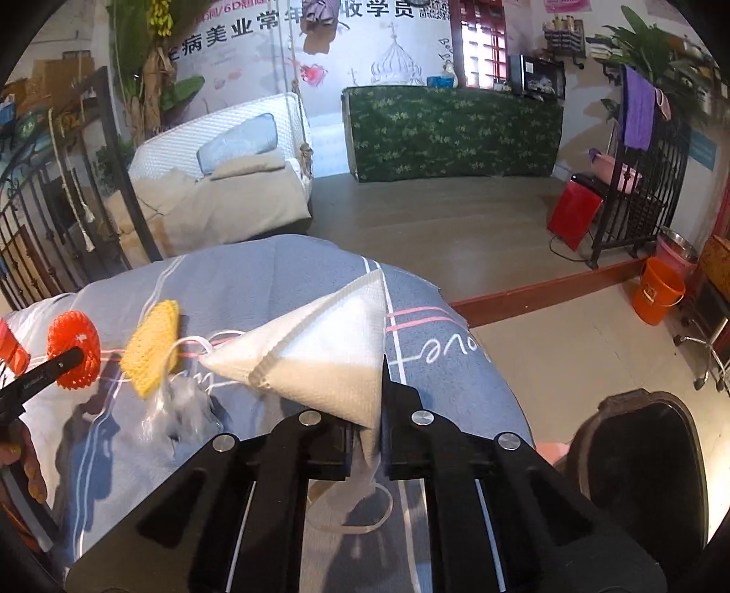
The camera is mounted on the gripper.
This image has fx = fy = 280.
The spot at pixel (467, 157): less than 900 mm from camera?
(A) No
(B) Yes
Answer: A
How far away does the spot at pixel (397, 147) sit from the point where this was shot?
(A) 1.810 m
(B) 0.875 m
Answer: A
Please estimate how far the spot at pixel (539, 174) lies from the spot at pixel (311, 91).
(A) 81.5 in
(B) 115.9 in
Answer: A
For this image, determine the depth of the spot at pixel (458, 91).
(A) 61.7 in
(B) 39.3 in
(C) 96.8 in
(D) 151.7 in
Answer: A
